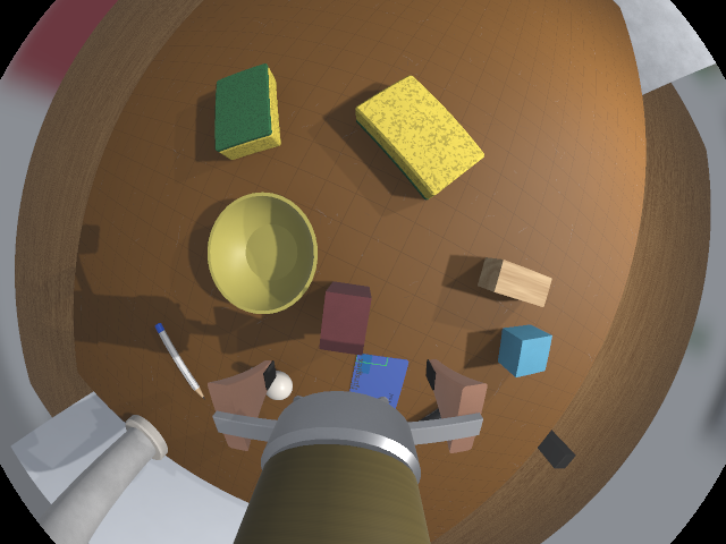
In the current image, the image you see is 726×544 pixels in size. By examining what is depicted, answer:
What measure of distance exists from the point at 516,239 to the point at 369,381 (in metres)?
0.216

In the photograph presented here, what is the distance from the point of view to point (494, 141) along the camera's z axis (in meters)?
0.224

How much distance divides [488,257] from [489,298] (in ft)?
0.144

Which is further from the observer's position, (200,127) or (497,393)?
(497,393)

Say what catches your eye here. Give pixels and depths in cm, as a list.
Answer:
- card (379,376): 25.0 cm
- block (345,317): 19.0 cm
- cube (524,349): 20.7 cm
- bulb (280,387): 22.2 cm
- pencil (178,359): 24.1 cm
- sponge (419,135): 19.7 cm

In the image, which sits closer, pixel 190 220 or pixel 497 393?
pixel 190 220

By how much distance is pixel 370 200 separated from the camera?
0.231 metres

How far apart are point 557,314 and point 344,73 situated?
37.1 centimetres

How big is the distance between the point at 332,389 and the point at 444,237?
0.635ft

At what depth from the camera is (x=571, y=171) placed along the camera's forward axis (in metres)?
0.227

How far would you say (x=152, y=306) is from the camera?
24.1cm

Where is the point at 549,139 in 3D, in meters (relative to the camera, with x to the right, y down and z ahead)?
(0.227, -0.161, 0.223)

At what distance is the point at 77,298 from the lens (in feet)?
0.786

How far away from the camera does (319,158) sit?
0.742 ft

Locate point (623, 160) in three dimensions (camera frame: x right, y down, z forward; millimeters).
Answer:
(411, -176, 223)

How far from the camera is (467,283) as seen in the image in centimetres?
24.1

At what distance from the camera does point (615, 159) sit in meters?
0.223
